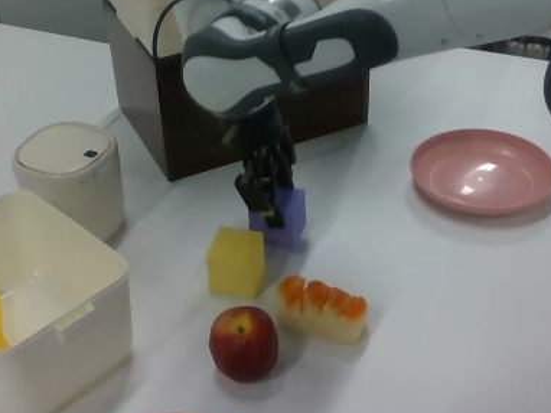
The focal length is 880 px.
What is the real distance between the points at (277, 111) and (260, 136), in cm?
4.0
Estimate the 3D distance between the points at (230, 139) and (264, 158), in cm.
5.1
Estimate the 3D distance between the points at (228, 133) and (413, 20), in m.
0.363
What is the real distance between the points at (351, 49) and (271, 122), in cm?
29.0
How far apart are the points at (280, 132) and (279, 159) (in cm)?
6.3
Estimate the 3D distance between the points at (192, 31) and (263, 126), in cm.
15.0
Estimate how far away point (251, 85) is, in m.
0.866
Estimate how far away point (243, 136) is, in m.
1.061
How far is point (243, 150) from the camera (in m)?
1.073
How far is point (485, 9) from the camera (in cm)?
71.4
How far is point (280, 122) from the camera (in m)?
1.077
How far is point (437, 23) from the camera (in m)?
0.750
